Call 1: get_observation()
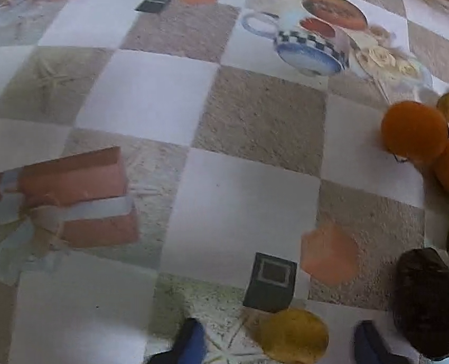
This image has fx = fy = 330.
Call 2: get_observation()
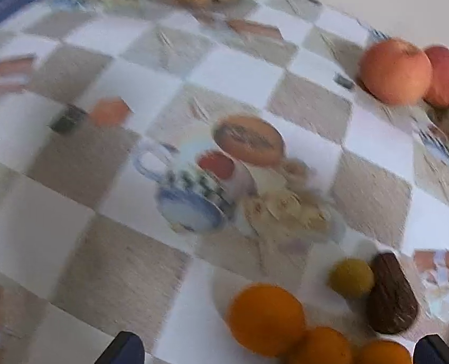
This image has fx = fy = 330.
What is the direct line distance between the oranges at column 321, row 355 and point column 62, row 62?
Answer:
0.287 m
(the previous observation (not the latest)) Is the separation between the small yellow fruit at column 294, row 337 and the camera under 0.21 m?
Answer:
yep
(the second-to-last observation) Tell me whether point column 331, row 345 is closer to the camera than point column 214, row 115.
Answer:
yep
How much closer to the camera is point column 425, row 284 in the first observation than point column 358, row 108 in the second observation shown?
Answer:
0.148 m
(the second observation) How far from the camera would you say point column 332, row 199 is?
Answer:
0.214 m
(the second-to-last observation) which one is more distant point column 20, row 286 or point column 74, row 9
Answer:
point column 74, row 9
